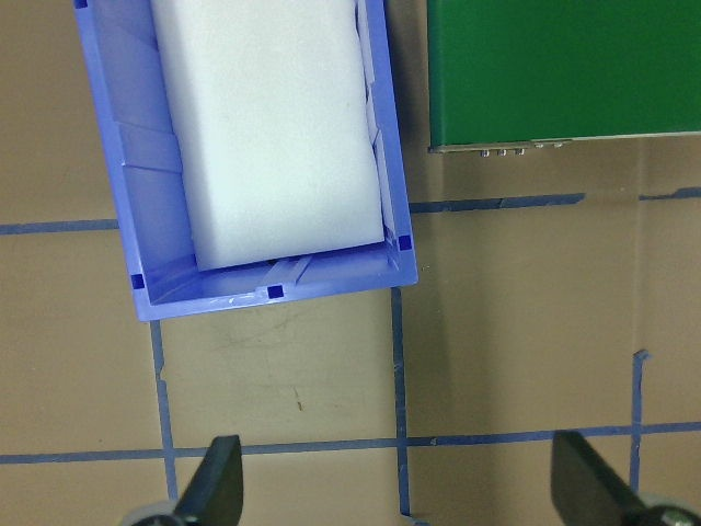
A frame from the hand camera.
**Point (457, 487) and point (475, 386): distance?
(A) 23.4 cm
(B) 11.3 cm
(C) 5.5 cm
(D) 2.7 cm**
(B) 11.3 cm

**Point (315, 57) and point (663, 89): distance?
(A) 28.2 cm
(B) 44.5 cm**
(A) 28.2 cm

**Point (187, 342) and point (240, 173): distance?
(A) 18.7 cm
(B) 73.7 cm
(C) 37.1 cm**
(A) 18.7 cm

